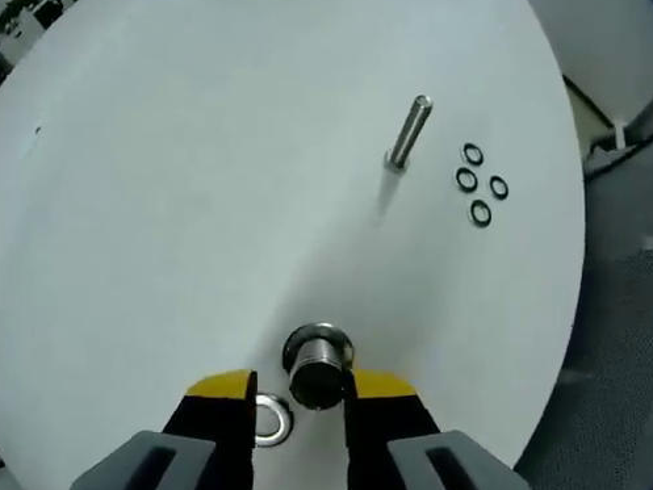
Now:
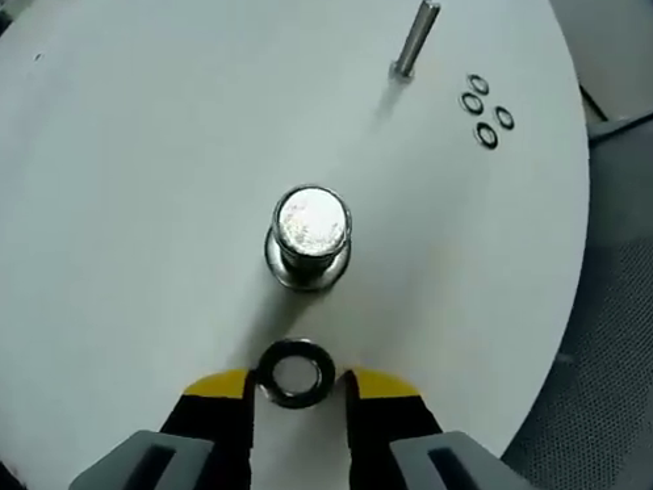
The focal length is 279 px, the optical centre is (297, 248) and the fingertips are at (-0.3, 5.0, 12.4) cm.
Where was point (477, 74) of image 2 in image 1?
[471, 142]
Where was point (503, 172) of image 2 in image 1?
[499, 246]
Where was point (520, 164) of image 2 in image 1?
[516, 233]
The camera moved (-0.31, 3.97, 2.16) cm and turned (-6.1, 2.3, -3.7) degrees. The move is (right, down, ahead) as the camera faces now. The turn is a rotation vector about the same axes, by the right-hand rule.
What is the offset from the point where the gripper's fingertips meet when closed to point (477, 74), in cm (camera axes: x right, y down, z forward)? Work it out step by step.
Same point in image 1: (471, 142)
Lens distortion: too large to triangulate
Estimated depth ≈ 14.6 cm
Right of the camera ≈ 13.6 cm
Down from the camera ≈ -13.1 cm
Offset = (right, down, depth) - fingertips = (13.6, -13.1, 14.6) - (-0.3, 5.0, 12.4) = (13.9, -18.1, 2.2) cm
Between the fingers? no
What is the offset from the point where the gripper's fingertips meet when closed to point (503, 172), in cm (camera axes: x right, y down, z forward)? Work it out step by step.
Same point in image 1: (499, 246)
Lens distortion: too large to triangulate
Estimated depth ≈ 13.6 cm
Right of the camera ≈ 13.1 cm
Down from the camera ≈ -4.8 cm
Offset = (right, down, depth) - fingertips = (13.1, -4.8, 13.6) - (-0.3, 5.0, 12.4) = (13.4, -9.8, 1.2) cm
Between the fingers? no
